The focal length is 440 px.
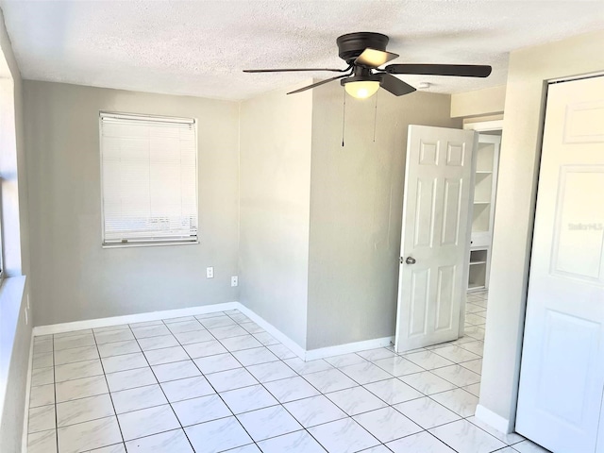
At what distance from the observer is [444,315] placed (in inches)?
156

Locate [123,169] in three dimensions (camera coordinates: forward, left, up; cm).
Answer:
(414, 169, 54)

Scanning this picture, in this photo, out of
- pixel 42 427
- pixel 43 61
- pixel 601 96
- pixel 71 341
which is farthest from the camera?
pixel 71 341

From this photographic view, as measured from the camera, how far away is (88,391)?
2.97m

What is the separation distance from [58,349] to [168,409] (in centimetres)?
147

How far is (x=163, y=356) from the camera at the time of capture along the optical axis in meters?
3.58

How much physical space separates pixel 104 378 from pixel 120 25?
93.4 inches

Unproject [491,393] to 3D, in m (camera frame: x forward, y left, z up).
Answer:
(2.71, -1.17, -1.03)

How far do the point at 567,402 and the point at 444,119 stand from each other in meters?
2.50

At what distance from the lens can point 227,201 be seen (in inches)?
184

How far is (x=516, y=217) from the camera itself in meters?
2.51

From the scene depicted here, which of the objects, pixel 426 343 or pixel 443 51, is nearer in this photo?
pixel 443 51

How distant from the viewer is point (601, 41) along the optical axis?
211 cm

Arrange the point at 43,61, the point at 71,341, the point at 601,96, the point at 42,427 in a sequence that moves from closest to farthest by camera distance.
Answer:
the point at 601,96 → the point at 42,427 → the point at 43,61 → the point at 71,341

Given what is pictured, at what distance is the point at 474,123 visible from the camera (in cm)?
393

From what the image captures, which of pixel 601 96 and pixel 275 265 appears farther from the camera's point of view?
pixel 275 265

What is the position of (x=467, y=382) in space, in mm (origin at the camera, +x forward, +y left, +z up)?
(3270, -1235, -1165)

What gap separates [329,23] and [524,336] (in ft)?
6.64

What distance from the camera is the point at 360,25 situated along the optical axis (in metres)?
2.10

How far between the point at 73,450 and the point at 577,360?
270 centimetres

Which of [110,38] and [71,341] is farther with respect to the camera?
[71,341]

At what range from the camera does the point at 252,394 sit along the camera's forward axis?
299 cm

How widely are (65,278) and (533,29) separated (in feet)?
13.3
